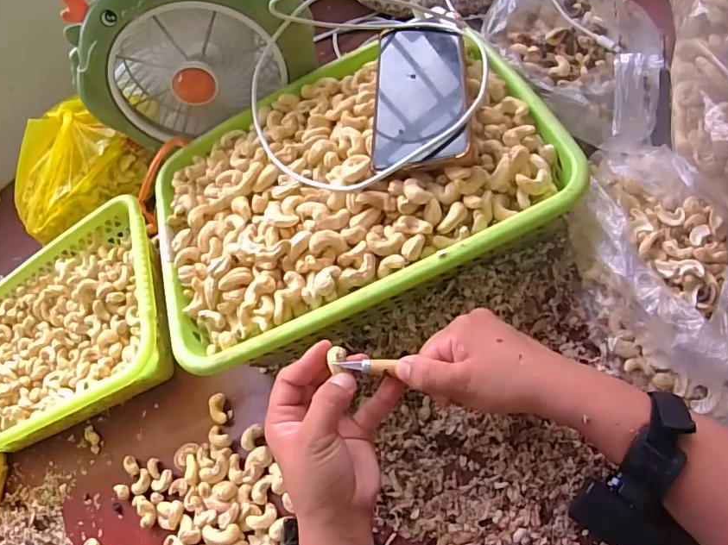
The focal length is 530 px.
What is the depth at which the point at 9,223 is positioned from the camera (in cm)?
84.0

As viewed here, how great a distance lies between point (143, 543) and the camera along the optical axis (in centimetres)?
41.7

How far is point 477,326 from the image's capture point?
0.326m

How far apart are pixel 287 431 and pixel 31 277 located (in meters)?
0.445

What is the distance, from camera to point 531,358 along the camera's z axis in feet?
1.013

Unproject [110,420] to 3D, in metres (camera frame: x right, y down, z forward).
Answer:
(-0.267, 0.156, 0.503)

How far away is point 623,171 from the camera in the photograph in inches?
14.76

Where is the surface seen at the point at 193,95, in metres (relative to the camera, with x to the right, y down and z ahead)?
(-0.164, -0.185, 0.502)

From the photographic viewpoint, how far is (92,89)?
19.14 inches

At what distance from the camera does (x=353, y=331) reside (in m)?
0.447

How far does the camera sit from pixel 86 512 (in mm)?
455

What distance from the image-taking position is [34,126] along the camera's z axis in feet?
2.022

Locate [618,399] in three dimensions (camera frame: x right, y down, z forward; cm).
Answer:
(15.7, 6.9, 28.8)
